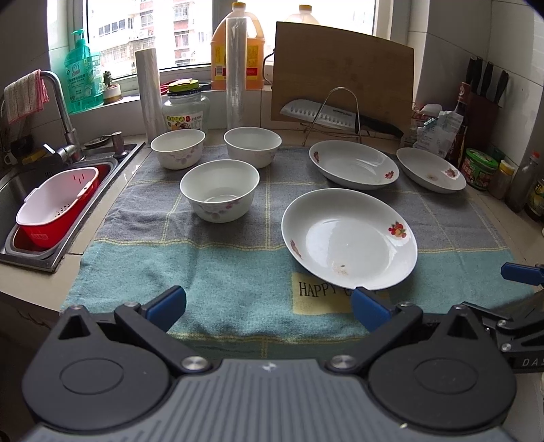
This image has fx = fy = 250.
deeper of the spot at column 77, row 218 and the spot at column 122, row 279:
The spot at column 77, row 218
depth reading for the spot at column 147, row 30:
53 centimeters
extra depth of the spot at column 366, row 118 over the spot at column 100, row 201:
12 centimeters
